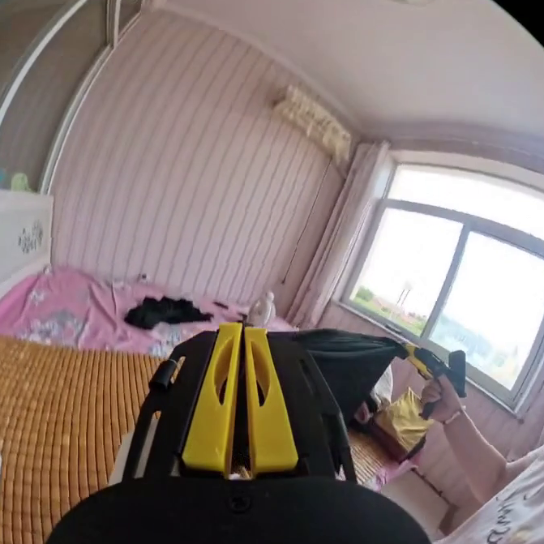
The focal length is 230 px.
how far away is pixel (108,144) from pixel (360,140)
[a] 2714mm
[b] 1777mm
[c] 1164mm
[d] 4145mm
a
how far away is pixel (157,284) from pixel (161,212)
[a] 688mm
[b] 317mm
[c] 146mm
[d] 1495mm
a
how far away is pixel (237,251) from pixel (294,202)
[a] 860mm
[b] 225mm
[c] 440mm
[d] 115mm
a
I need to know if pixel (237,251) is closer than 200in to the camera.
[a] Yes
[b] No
a
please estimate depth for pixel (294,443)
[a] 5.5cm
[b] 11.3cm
a
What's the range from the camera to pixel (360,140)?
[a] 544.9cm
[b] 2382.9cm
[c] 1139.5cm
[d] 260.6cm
d
